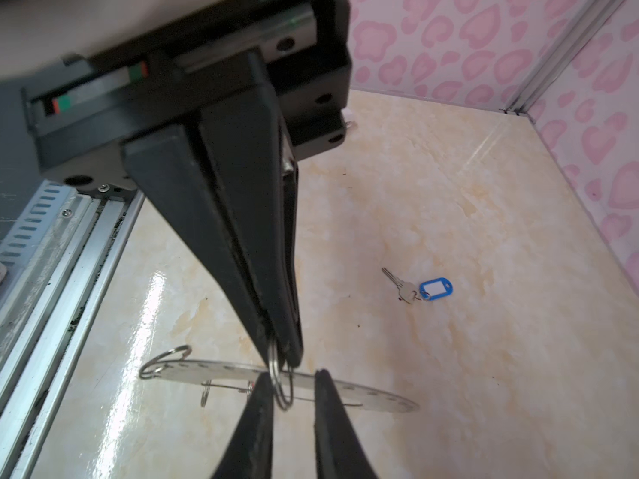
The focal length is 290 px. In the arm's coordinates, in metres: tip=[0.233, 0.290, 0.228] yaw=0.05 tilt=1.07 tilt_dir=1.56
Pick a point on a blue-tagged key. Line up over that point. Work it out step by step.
Blue-tagged key: pixel (437, 288)
Spot straight below the gripper: (263, 418)
Error right in the image ~ 0.218 m
Error up in the image ~ 0.131 m
Image right, in the arm's axes = (cos(yaw), sin(yaw)) = (cos(0.05), sin(0.05)) = (0.999, 0.050)
Image up, in the arm's axes = (-sin(yaw), cos(yaw)) = (-0.050, 0.999)
Move = error right * image right + error up * image up = 0.218 * (0.999, 0.050) + 0.131 * (-0.050, 0.999) = (0.211, 0.142) m
Goal = tip + move = (0.233, 0.290) + (0.211, 0.142) = (0.444, 0.432) m
Length of the move = sqrt(0.211**2 + 0.142**2) = 0.254 m
Lined up before the move (within 0.02 m)? 0.254 >= 0.02, so no
